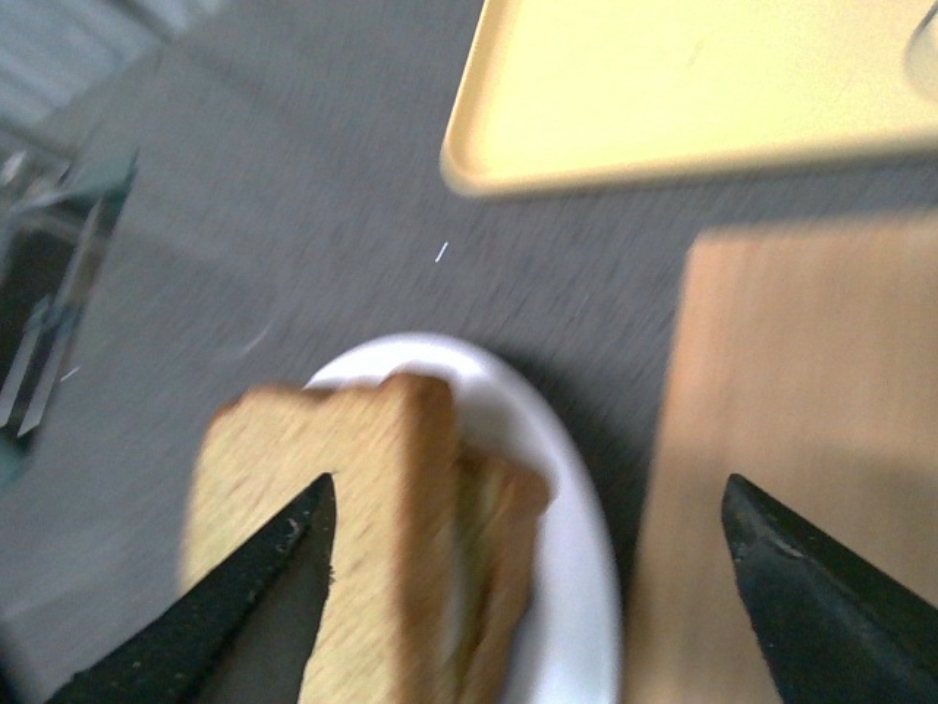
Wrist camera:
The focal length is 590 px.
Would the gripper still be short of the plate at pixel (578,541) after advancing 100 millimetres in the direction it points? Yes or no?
no
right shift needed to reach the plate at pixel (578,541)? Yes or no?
yes
